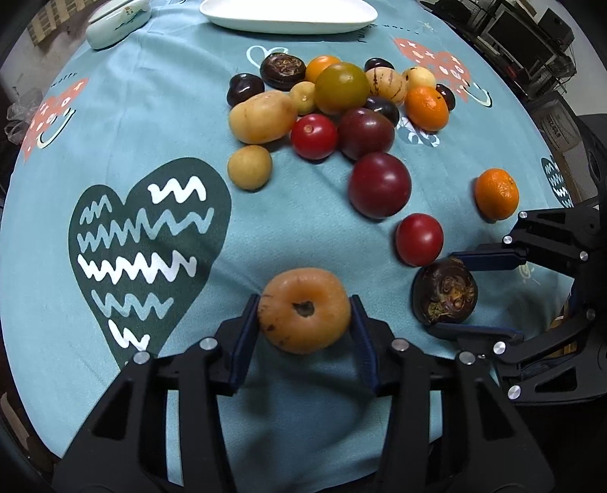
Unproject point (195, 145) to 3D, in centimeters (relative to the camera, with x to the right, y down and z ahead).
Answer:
(-7.8, -6.9, 14.6)

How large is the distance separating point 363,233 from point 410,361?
0.090m

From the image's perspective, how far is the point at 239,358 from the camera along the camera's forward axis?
0.076 metres

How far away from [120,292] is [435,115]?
0.899ft

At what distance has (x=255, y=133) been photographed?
0.128m

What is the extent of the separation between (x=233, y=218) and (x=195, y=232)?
0.081 feet

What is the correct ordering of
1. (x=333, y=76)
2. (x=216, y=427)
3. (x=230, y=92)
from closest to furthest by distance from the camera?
(x=216, y=427)
(x=333, y=76)
(x=230, y=92)

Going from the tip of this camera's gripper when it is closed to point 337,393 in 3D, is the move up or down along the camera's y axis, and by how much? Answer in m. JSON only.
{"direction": "down", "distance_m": 0.054}

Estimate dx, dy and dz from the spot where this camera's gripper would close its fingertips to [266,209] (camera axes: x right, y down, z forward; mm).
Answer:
(-22, -53, 9)

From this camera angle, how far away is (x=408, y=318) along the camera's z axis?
0.131 metres

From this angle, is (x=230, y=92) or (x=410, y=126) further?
(x=410, y=126)

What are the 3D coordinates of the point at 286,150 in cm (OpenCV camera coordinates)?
(-1.2, -6.2, 15.2)

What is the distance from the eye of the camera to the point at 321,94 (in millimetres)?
135

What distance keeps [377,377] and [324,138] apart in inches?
5.04

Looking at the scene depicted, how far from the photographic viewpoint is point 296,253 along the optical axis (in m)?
0.134

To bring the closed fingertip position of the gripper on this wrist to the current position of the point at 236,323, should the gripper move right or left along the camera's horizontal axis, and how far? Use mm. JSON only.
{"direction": "left", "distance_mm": 29}

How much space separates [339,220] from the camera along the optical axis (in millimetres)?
143

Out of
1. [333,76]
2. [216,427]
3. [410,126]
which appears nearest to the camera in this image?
[216,427]

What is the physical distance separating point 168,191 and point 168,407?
0.142 metres

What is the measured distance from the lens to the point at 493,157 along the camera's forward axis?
189 millimetres

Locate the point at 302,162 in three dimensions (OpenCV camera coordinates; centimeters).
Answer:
(0.0, -5.2, 15.1)

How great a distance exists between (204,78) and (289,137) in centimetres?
11.3

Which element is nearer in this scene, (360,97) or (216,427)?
(216,427)

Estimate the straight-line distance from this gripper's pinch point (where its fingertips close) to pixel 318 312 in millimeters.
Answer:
29

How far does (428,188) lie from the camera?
15.9 centimetres

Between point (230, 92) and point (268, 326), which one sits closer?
point (268, 326)

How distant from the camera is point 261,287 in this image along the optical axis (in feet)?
0.414
